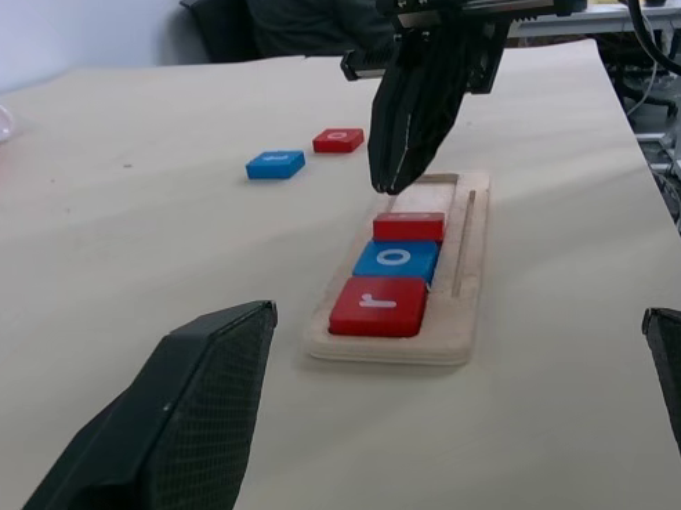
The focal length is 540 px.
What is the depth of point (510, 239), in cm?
25.4
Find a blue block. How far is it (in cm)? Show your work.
Pixel: (281, 165)
Edges: (246, 165), (304, 165)
Apparent size = 304 - 246 = 58 px
Actual size ≈ 3.8 cm
Depth = focal length · actual size / apparent size = 540 · 3.8 / 58 = 35.4 cm
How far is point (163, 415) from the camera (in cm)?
6.1
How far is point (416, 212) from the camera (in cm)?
26.4
